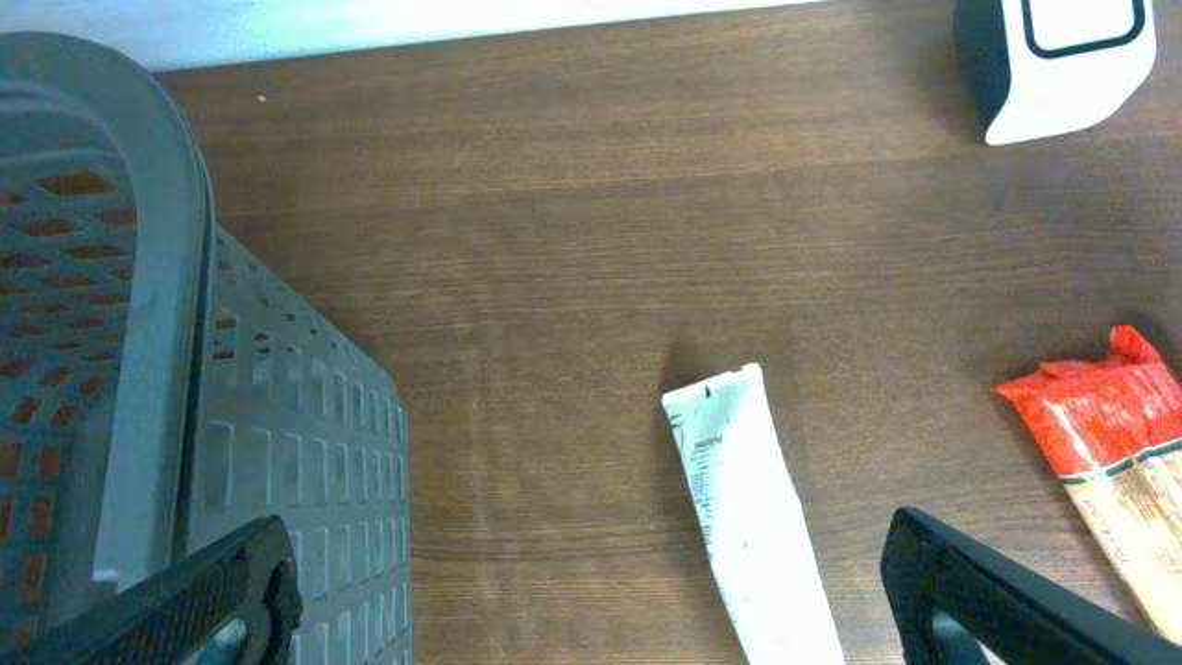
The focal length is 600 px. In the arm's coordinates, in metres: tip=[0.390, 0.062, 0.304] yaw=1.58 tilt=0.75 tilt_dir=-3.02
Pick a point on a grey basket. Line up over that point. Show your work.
Grey basket: at (204, 416)
Spot straight below the gripper: (639, 518)
Error right in the picture ≈ -0.102 m
Error up in the picture ≈ 0.027 m
Picture right, in the arm's axes = (cos(yaw), sin(yaw)) = (cos(1.58), sin(1.58)) = (-0.009, 1.000)
Picture up, in the arm's axes = (-sin(yaw), cos(yaw)) = (-1.000, -0.009)
Move = error right * picture right + error up * picture up = -0.102 * (-0.009, 1.000) + 0.027 * (-1.000, -0.009) = (-0.026, -0.102) m
Goal = tip + move = (0.390, 0.062) + (-0.026, -0.102) = (0.364, -0.040) m
Distance to move = sqrt((-0.026)^2 + (-0.102)^2) = 0.105 m
Lined up before moving (within 0.02 m)? 0.105 >= 0.02, so no
